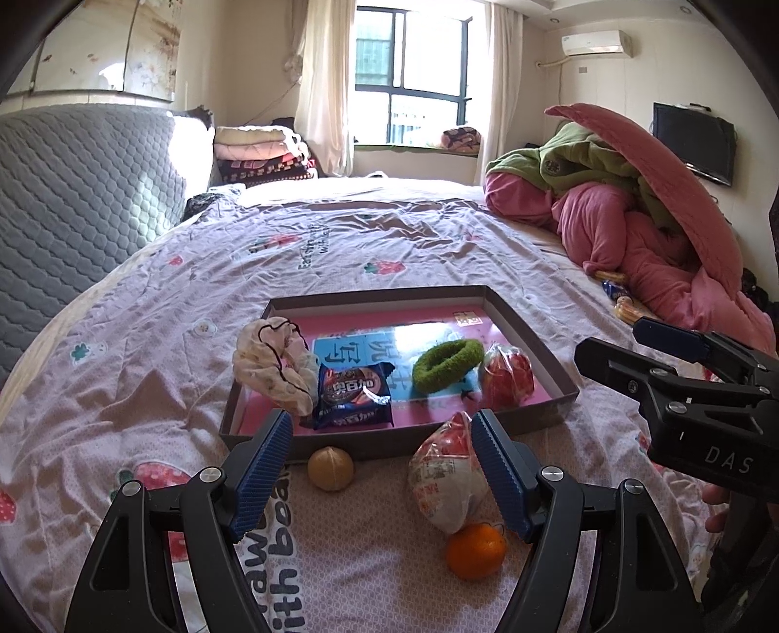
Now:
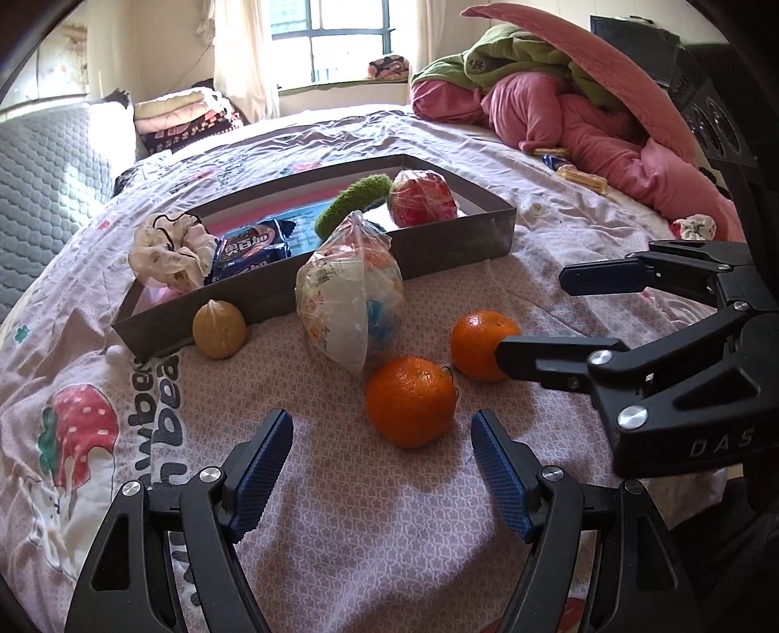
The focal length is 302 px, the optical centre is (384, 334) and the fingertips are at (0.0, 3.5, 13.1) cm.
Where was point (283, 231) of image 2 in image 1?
[385, 376]
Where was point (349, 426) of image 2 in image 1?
[429, 560]
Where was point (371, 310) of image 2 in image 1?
[469, 502]
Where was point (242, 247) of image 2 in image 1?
[350, 388]
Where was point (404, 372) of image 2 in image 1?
[479, 539]
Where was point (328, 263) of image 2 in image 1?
[444, 461]
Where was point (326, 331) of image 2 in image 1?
[435, 510]
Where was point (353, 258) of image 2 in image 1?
[464, 462]
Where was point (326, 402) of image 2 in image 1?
[414, 540]
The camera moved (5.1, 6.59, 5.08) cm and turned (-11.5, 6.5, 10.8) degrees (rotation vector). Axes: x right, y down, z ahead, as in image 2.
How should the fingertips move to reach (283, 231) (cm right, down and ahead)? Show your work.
In image 1: (385, 376)
Lens distortion: too large to triangulate
Depth ≈ 22.1 cm
Right of the camera ≈ -8.1 cm
Down from the camera ≈ -8.2 cm
Offset = (right, down, depth) - fingertips = (-8.1, -8.2, 22.1) - (0.0, 3.5, 13.1) = (-8.1, -11.7, 9.0) cm
Would closing now pinch that exact spot? no
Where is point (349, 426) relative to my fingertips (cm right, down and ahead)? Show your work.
In image 1: (429, 560)
Lens distortion: too large to triangulate
Depth ≈ 13.2 cm
Right of the camera ≈ -1.6 cm
Down from the camera ≈ 4.2 cm
Offset = (right, down, depth) - fingertips = (-1.6, 4.2, 13.2) - (0.0, 3.5, 13.1) = (-1.6, 0.7, 0.1) cm
Would closing now pinch that exact spot? yes
